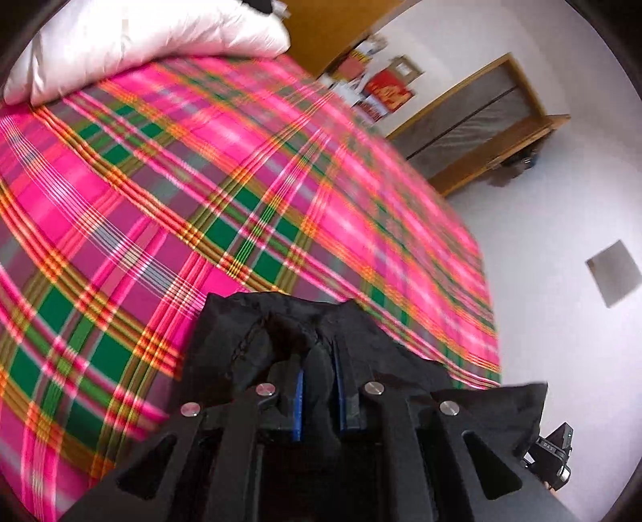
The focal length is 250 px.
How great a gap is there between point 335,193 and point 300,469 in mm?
482

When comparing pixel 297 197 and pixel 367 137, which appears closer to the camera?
pixel 297 197

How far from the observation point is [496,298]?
54.72 inches

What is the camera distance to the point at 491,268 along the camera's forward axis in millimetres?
1557

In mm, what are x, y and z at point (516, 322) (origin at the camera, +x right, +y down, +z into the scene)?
(1273, 298, 1174)

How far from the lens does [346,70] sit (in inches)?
64.43

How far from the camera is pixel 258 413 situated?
0.221 ft

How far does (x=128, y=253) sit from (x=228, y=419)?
23.0 cm

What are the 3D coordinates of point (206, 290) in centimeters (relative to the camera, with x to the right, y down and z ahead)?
(-12.0, 1.6, 24.7)

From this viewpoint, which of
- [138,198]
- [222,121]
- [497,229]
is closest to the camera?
[138,198]

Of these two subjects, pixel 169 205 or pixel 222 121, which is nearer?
pixel 169 205

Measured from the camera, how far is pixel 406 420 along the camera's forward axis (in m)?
0.06

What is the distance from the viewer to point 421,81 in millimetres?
1718

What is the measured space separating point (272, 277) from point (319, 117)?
585 millimetres

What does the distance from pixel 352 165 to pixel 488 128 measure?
277.4 centimetres

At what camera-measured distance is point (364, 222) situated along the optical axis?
1.681ft

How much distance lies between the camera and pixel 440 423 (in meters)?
0.06
